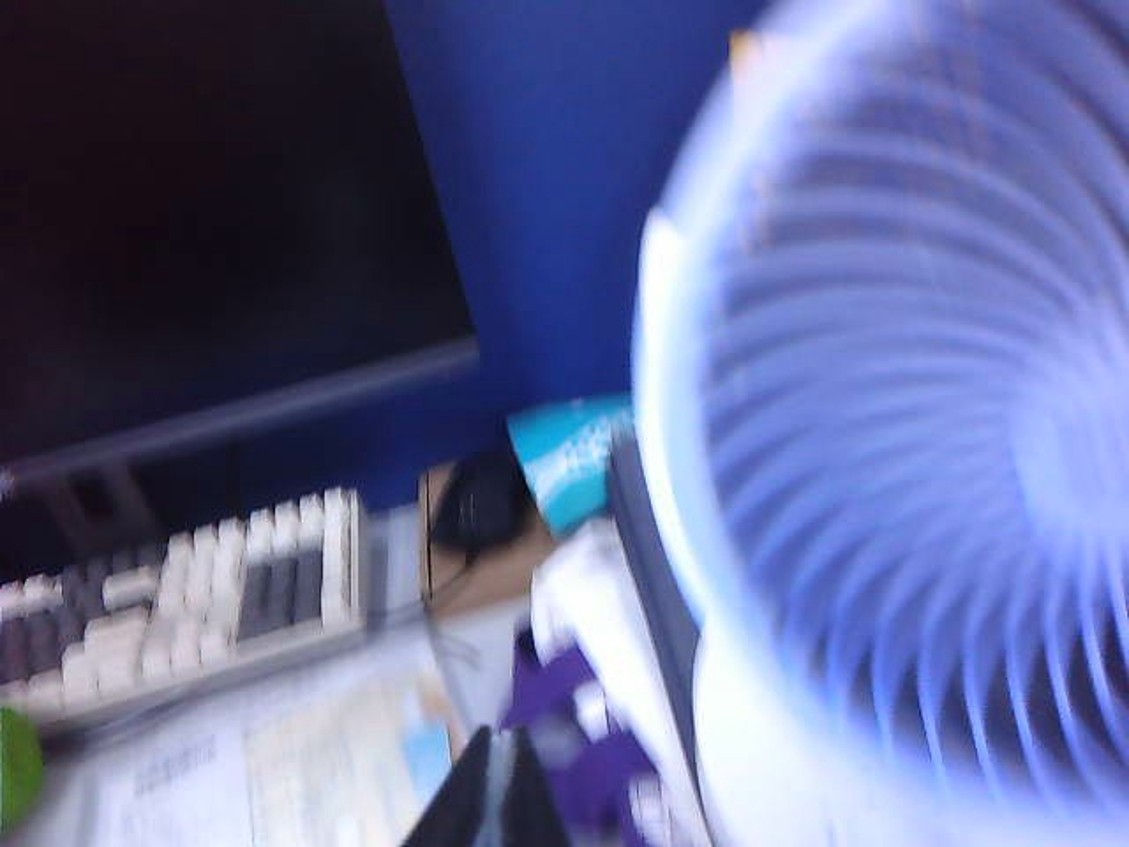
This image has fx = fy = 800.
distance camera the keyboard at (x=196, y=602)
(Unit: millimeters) 585 millimeters
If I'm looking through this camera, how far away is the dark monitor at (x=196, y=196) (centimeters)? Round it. 43 centimeters
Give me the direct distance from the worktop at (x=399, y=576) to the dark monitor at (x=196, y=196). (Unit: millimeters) 301 millimeters
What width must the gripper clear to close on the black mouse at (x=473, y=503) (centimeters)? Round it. 8 centimeters
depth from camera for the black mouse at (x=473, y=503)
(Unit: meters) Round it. 0.60 meters
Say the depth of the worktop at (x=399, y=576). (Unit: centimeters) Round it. 60 centimeters
